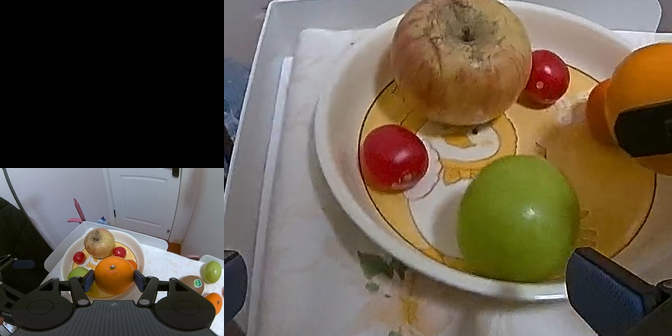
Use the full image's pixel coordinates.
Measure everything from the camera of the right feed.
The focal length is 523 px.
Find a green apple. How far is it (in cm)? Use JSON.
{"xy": [519, 220], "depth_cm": 19.5}
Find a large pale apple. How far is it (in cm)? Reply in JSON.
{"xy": [461, 57], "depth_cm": 24.5}
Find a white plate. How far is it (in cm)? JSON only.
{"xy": [333, 143], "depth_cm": 24.8}
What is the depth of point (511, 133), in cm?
28.7
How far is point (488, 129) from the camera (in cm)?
28.9
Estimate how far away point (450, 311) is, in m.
0.22
